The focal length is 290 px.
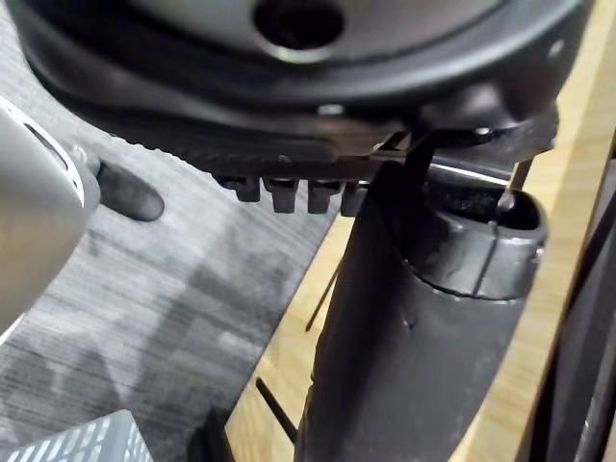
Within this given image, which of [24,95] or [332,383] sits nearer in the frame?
[332,383]

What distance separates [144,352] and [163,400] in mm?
110

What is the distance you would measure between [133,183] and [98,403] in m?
0.42

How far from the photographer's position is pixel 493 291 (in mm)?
45

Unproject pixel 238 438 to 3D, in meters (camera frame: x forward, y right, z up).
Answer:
(0.540, -0.153, -0.358)

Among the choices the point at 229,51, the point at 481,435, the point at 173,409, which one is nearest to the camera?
the point at 229,51

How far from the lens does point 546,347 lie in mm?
232

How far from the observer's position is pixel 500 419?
23.7 centimetres

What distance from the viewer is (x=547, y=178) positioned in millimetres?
307

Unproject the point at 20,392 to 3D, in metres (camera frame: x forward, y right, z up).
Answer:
(0.483, -0.514, -0.250)

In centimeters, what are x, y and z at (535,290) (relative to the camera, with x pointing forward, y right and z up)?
(26.3, 19.7, -4.0)

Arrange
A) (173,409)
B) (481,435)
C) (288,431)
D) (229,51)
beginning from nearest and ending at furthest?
(229,51) < (481,435) < (288,431) < (173,409)

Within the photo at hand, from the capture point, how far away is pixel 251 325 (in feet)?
2.15

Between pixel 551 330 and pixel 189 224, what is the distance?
22.92 inches

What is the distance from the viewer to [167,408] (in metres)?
0.59

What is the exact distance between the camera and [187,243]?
1.915 ft

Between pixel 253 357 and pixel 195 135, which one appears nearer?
pixel 195 135

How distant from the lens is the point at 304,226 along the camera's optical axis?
27.28 inches

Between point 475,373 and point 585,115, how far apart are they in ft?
1.30

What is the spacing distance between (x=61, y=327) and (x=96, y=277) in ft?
0.33

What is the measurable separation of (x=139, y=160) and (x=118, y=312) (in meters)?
0.29

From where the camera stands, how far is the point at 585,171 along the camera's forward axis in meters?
0.28
